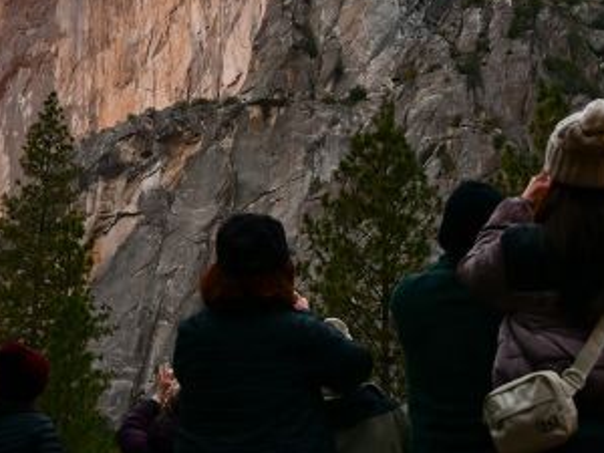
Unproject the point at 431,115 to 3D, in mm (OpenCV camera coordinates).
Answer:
(4918, -4205, 63198)

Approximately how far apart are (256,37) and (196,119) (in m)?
8.21

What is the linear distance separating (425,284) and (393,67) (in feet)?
214

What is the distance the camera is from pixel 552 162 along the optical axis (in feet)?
15.7

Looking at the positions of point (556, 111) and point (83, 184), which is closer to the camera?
point (556, 111)

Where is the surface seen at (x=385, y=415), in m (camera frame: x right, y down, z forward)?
(0.32, 0.74, 6.57)

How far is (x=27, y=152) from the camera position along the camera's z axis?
44007mm

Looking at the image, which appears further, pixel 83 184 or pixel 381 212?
pixel 83 184

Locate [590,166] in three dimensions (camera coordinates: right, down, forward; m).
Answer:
(0.83, -0.17, 4.78)

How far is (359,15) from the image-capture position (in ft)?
243

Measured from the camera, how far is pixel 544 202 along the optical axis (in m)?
4.90

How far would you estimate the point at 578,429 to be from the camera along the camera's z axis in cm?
466

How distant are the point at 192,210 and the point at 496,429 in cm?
6299

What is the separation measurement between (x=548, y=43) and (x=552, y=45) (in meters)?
0.20

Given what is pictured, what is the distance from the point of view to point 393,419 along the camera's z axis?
6817 mm

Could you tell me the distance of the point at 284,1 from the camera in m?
77.1

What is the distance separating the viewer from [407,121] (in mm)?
63259

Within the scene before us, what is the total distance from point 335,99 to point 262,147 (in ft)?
12.6

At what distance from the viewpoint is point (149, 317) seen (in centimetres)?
6300

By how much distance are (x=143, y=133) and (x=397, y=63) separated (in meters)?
11.5
